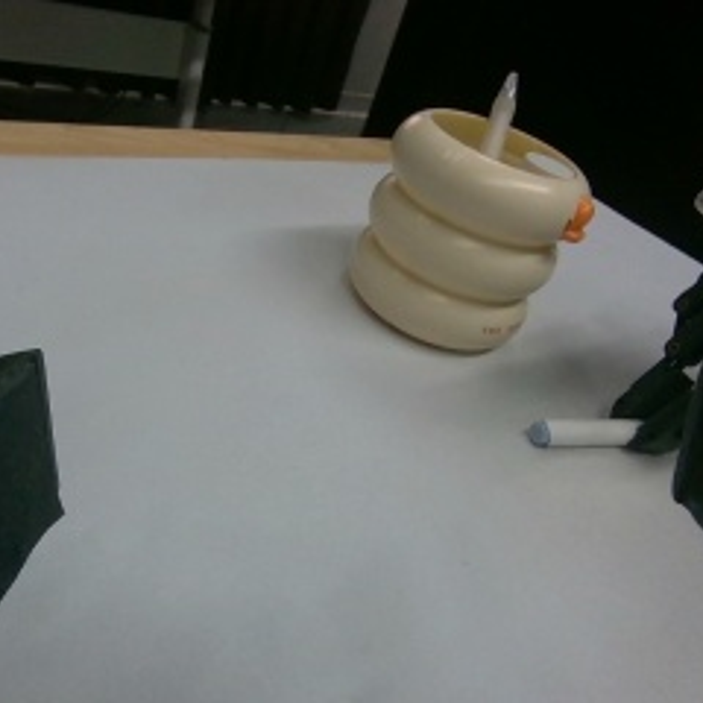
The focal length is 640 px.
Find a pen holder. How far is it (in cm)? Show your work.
Pixel: (467, 229)
Edges: (370, 197), (551, 266)
Apparent size = √((551 - 370)² + (266 - 197)²) = 194 px
Real size ≈ 9.6 cm
Distance = focal length × real size / apparent size = 640 × 9.6 / 194 = 31.7 cm
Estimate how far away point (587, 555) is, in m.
0.247
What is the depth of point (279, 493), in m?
0.225
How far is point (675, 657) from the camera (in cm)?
22.1
